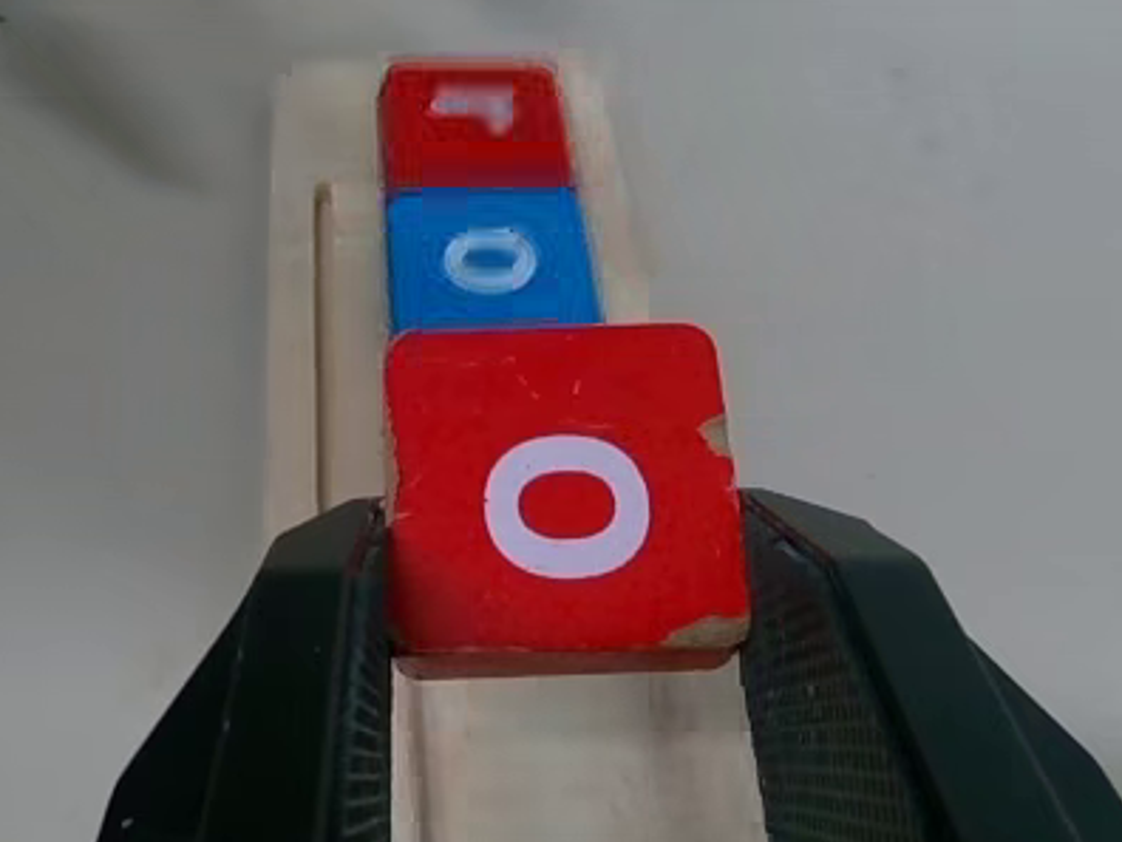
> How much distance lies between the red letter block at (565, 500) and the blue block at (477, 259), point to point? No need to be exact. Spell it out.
eighty-seven millimetres
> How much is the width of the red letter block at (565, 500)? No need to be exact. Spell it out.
twenty-nine millimetres
